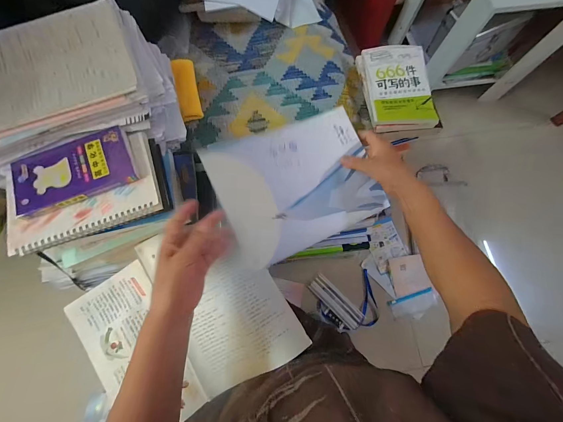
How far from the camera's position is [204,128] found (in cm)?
54.6

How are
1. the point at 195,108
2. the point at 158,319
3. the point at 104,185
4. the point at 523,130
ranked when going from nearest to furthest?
the point at 158,319, the point at 104,185, the point at 195,108, the point at 523,130

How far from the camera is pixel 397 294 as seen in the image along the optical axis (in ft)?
2.793

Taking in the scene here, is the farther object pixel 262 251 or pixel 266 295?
pixel 266 295

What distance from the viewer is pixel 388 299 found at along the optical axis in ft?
2.807

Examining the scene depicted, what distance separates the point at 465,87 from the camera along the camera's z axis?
109.8cm

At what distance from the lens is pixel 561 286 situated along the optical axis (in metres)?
0.846

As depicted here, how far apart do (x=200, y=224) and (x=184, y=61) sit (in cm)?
43.9

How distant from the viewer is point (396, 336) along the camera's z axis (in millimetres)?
822

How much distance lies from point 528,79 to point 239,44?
1.166 metres

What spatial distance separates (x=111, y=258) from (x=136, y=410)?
0.289 meters

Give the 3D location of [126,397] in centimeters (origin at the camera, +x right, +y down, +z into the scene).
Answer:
(-16.6, 20.1, 26.8)

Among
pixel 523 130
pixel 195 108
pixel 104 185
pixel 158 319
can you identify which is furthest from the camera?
pixel 523 130

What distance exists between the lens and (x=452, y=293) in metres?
0.356

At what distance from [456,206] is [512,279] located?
44.1cm

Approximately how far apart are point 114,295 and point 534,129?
5.016ft

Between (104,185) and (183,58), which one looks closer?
(104,185)

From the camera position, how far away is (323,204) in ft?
1.436

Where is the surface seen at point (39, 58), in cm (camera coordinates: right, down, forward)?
(-39.2, -24.6, 40.5)

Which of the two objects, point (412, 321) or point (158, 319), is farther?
point (412, 321)

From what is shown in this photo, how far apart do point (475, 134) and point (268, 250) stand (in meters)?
1.326

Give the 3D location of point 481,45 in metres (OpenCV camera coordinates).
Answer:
(0.687, -0.569, 0.858)

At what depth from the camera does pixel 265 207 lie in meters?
0.386
